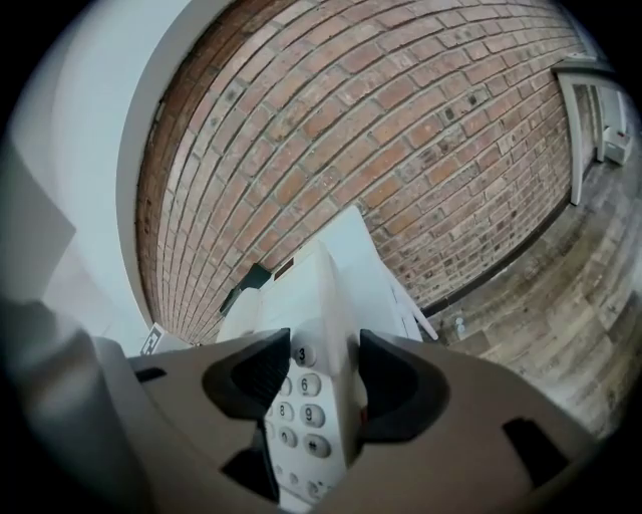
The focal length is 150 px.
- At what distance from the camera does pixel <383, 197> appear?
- Depth: 38.9 cm.
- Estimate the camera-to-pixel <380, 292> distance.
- Pixel <380, 292> sits about 18.6 cm away.
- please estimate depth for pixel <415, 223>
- About 42.4 cm.
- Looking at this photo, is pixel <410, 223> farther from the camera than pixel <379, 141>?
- Yes.
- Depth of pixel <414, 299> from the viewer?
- Roughly 64.1 cm from the viewpoint.
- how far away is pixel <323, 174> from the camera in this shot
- Roughly 36.6 cm from the viewpoint.
